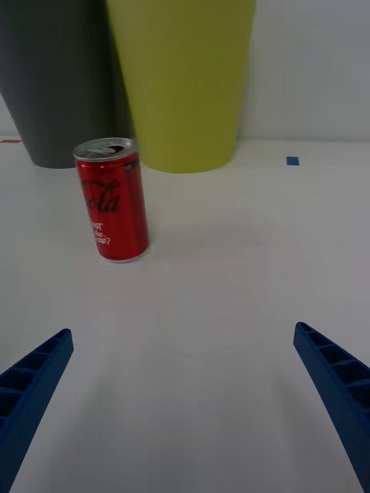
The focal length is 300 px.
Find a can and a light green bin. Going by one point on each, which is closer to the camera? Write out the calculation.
Can: pixel (112, 201), depth ≈ 24.7 cm
Light green bin: pixel (181, 78), depth ≈ 37.0 cm
Compare the depths: 24.7 < 37.0
Closer to the camera: can
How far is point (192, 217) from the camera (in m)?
0.355
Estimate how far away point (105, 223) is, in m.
0.260
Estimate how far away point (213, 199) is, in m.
0.389
